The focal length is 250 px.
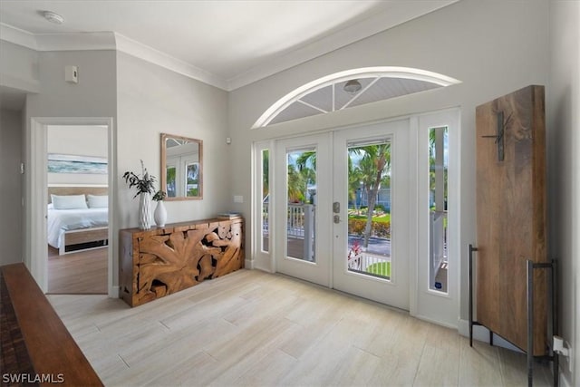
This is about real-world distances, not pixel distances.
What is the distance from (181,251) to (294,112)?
91.6 inches

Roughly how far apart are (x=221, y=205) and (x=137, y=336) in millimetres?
2177

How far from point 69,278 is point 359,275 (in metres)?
3.86

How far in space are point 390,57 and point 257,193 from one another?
2400mm

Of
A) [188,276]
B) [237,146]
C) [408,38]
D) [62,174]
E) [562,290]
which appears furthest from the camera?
[62,174]

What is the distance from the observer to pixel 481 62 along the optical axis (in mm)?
2031

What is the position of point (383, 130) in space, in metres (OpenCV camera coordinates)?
(0.99, -0.67, 2.64)

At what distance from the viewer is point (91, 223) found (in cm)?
504

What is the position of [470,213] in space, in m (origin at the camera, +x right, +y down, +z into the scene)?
(1.52, 0.17, 2.10)

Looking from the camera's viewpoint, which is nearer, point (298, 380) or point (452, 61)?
point (298, 380)

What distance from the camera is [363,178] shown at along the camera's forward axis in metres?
2.83

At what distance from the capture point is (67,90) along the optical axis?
2.87 meters

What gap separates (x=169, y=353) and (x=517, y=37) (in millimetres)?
3543

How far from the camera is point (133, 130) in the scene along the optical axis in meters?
3.02

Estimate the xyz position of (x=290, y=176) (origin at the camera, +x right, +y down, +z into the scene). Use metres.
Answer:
(0.01, -0.24, 3.51)

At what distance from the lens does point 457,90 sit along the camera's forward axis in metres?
2.14

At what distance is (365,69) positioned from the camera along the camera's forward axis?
2.68 meters

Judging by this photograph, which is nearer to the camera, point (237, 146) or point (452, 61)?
point (452, 61)

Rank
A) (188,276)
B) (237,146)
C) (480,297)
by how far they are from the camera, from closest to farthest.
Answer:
(480,297) < (188,276) < (237,146)

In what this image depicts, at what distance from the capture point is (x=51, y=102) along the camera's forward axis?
285cm

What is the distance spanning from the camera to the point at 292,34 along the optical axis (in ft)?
9.19

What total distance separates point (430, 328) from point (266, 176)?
2633mm
